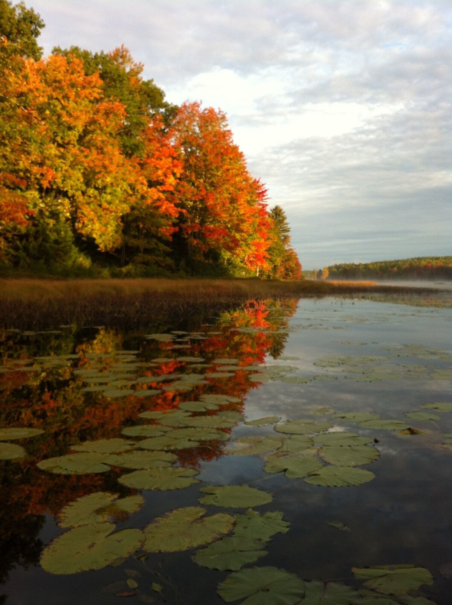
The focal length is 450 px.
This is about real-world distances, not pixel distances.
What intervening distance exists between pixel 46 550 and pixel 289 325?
9787 millimetres

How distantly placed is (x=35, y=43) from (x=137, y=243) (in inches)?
425

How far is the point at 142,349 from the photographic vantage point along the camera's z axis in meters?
7.45

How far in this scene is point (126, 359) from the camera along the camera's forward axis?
6512 mm

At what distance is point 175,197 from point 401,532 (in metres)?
26.1

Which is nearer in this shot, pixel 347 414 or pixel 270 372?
pixel 347 414

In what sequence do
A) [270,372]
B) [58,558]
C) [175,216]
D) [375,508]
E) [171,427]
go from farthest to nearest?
[175,216]
[270,372]
[171,427]
[375,508]
[58,558]

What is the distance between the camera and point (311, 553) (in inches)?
77.4

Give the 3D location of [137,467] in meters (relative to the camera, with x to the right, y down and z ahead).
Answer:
(-0.54, 1.02, 2.78)

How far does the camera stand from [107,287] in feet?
51.8

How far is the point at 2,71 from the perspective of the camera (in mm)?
14914

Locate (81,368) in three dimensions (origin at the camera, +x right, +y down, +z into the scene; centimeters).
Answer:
(-193, 88, 603)

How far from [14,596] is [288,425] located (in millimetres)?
2323

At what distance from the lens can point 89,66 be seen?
24641mm

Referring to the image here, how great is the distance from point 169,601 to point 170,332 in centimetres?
806

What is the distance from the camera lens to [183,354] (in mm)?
7066

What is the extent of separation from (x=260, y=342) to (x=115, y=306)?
717 centimetres

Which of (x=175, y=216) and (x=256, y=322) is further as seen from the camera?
(x=175, y=216)

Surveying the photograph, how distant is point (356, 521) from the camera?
2232 mm

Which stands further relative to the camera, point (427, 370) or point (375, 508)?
point (427, 370)

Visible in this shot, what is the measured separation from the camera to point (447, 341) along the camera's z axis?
8734mm

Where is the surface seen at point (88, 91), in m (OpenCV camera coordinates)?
(-6.29, -9.65, 20.62)

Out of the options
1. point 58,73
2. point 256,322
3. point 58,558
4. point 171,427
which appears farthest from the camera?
point 58,73
